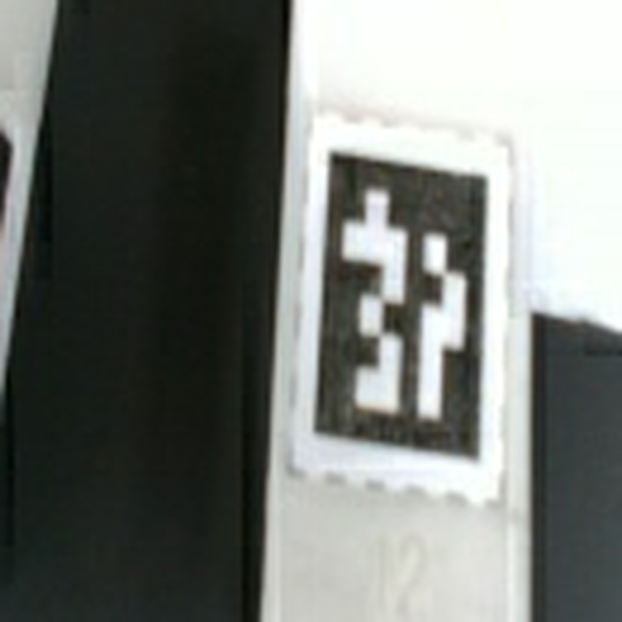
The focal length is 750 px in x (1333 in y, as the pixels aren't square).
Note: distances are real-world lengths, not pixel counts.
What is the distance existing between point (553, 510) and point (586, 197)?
0.097ft

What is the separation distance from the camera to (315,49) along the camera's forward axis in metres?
0.093

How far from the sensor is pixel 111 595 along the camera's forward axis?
11.5 cm

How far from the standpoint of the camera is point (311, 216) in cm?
9.1

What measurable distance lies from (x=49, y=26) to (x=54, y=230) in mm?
19

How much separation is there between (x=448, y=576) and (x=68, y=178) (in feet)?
0.240

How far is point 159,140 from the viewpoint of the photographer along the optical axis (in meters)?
0.124

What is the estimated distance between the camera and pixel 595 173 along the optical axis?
12.1cm

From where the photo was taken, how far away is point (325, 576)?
0.086m

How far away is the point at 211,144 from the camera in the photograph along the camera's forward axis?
0.124m

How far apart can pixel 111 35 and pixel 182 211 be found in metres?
0.021

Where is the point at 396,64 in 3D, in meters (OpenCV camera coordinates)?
(0.011, -0.017, 0.093)

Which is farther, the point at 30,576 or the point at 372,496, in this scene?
the point at 30,576

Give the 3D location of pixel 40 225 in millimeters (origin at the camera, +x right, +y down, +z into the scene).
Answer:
(-43, -8, 123)

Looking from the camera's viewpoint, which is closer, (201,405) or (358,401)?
(358,401)

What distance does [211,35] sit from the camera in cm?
12.7

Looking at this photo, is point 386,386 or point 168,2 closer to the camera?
point 386,386

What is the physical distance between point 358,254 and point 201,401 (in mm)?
39

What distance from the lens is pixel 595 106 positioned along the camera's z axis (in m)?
0.122

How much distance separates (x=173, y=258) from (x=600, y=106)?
0.235ft

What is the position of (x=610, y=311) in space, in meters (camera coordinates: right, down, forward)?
(0.048, 0.000, 0.118)
